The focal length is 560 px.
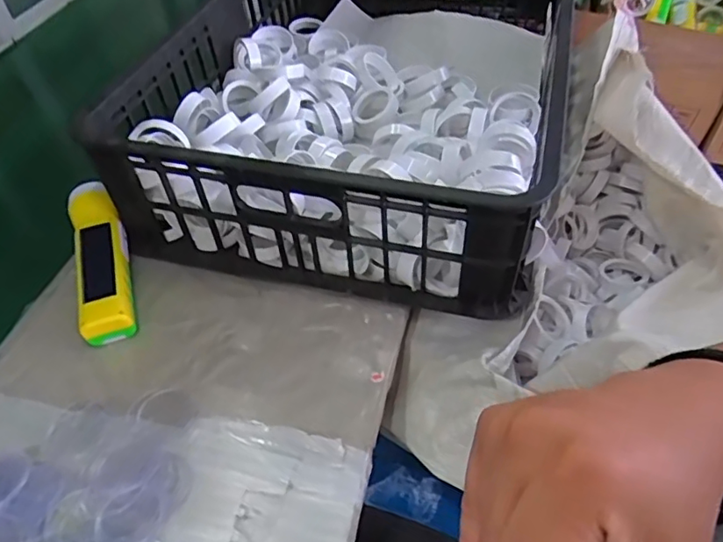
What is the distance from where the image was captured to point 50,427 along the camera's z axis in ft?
1.391

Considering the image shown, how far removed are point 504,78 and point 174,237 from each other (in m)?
0.515

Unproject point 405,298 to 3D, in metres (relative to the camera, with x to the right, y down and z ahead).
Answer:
(0.038, 0.024, 0.486)

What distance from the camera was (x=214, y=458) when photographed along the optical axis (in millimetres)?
403

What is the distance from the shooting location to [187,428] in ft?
1.383

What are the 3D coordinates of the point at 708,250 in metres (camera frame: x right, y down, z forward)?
(0.327, -0.019, 0.530)

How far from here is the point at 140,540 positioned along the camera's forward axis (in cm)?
36.4

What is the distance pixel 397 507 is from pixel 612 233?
672mm

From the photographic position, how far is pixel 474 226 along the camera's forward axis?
1.340ft

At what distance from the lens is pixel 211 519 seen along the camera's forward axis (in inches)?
14.75

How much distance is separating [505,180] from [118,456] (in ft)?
1.198

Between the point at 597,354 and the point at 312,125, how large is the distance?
0.363 metres

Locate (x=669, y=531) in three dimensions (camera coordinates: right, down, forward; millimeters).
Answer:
(96, 81, 175)

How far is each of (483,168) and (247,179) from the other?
7.49 inches

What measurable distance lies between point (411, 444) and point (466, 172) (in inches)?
8.99

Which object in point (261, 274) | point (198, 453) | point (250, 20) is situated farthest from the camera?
point (250, 20)

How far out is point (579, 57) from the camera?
2.130 feet

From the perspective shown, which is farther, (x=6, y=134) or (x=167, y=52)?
(x=6, y=134)

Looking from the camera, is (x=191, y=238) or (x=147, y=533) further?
(x=191, y=238)

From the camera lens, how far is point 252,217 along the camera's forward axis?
471 mm

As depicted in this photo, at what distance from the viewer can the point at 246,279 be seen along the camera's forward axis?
52.0 cm

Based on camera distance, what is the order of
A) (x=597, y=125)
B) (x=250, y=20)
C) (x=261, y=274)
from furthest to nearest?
(x=250, y=20) → (x=597, y=125) → (x=261, y=274)
